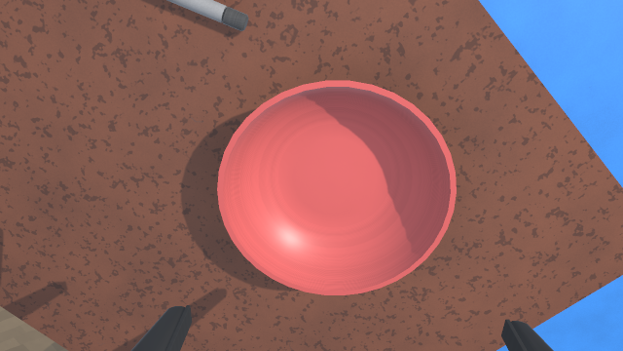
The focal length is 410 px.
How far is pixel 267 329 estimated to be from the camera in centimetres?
29.7

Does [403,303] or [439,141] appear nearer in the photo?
[439,141]

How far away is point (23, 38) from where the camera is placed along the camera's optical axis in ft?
0.73

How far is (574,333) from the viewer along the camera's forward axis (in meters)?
0.29

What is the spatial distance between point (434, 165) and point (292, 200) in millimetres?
86

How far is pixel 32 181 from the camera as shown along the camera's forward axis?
0.26m

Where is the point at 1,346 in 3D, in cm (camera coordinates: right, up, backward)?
(-112.6, -62.0, -149.9)

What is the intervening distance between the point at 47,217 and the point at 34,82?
88mm

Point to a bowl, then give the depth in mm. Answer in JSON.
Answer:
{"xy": [337, 187], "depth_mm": 246}

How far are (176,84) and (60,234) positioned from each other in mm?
133

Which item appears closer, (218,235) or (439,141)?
(439,141)

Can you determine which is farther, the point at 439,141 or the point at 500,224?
the point at 500,224

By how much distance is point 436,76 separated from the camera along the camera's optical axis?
0.22m

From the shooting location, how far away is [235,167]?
0.22 meters

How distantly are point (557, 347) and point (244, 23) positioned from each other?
11.95 inches

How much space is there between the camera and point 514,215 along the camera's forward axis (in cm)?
25.4

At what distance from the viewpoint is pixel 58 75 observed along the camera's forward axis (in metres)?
0.23

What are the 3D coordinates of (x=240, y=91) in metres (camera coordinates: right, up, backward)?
(-0.039, 0.047, -0.230)
